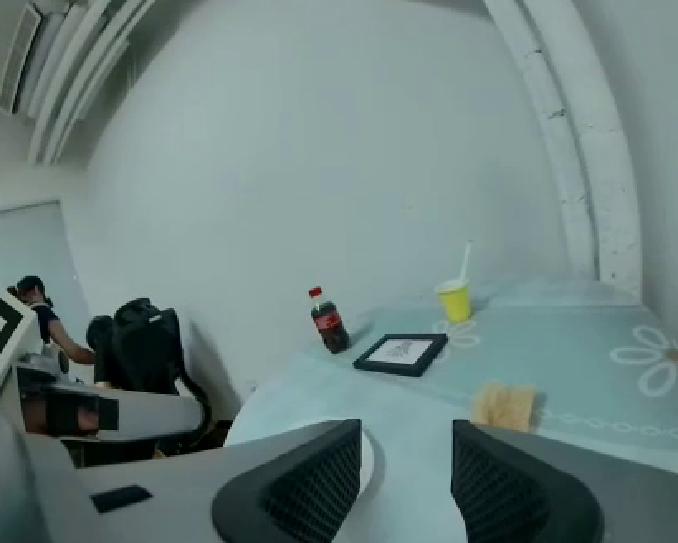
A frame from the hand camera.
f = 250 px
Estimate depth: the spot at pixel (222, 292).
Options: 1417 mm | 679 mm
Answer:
1417 mm
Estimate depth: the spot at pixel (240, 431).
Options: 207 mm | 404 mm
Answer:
404 mm
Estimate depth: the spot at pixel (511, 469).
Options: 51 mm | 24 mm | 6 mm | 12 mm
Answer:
51 mm
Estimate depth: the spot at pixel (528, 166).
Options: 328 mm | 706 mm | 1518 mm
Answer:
706 mm
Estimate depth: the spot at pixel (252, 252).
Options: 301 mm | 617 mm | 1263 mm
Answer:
1263 mm
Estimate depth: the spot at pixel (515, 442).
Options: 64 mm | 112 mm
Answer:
64 mm
